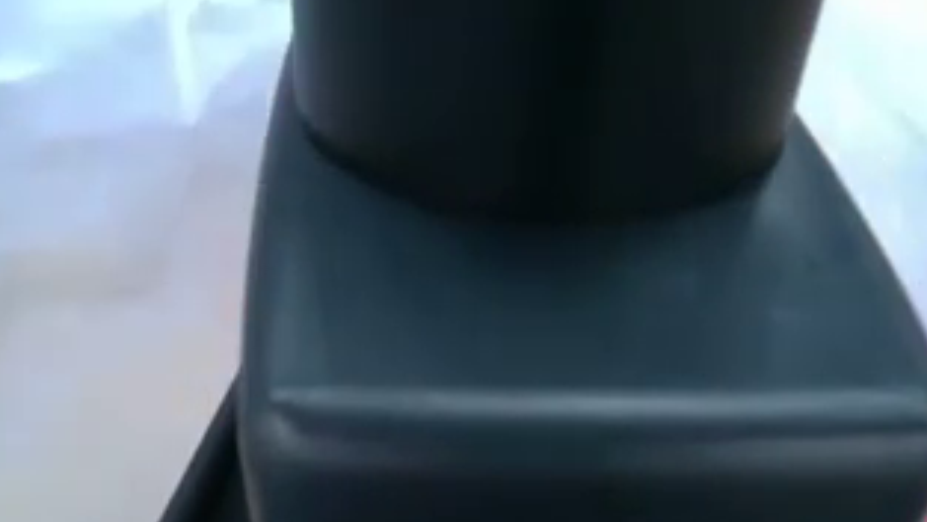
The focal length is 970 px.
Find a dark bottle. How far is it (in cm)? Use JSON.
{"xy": [596, 410], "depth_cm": 4.9}
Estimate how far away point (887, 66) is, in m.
0.183
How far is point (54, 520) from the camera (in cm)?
16.2
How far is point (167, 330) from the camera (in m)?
0.171
